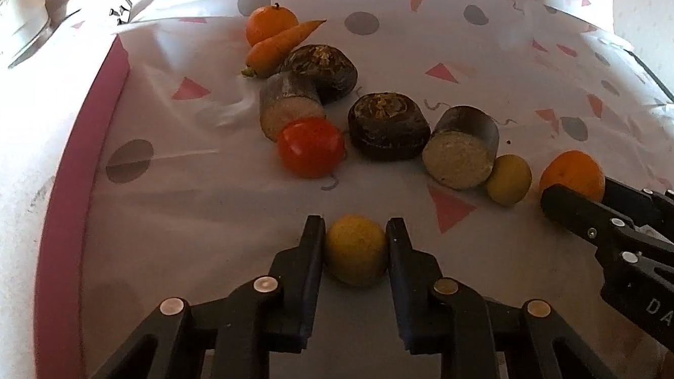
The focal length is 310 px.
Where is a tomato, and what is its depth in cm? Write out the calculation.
Position in the image: (309, 144)
Edges: (278, 152), (344, 143)
Size in pixels = √((344 - 278)² + (152 - 143)²) = 67 px
Real size ≈ 3.0 cm
Depth = focal length × real size / size in pixels = 310 × 3.0 / 67 = 13.9 cm
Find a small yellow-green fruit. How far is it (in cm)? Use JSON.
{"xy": [354, 239], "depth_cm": 10.3}
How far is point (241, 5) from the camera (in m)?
0.245
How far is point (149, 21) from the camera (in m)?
0.208
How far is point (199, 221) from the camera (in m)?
0.117
